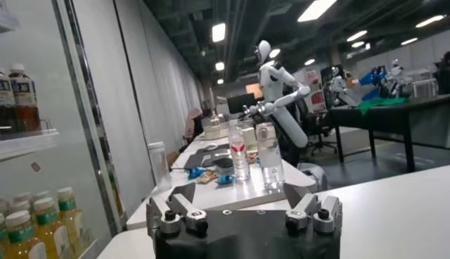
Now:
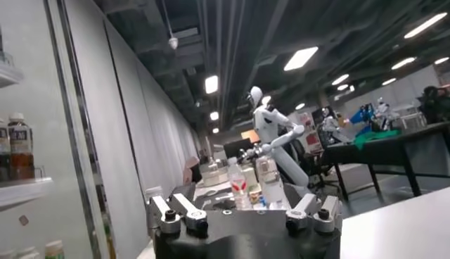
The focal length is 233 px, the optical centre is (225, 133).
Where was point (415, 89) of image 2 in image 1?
[436, 52]
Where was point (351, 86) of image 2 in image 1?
[368, 44]
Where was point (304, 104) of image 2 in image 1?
[314, 60]
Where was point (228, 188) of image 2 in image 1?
[228, 145]
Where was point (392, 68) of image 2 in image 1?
[416, 26]
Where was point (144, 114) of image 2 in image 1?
[147, 61]
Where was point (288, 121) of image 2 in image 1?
[294, 80]
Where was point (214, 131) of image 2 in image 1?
[218, 82]
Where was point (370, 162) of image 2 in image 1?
[371, 128]
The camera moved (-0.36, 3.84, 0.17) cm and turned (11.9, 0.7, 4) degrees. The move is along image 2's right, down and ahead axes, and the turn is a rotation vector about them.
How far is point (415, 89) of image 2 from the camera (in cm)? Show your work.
In image 1: (436, 52)
Lens distortion: small
Without the rotation = (436, 52) rotated by (-11.9, -0.7, -4) degrees = (416, 91)
Disparity in y = 91 - 89 = 2 px, too small to triangulate
Depth by eye ~ 661.3 cm
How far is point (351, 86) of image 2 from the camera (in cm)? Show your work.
In image 1: (368, 44)
Lens distortion: small
Without the rotation = (368, 44) rotated by (-11.9, -0.7, -4) degrees = (352, 88)
Disparity in y = 88 - 86 = 2 px, too small to triangulate
Depth by eye ~ 754.5 cm
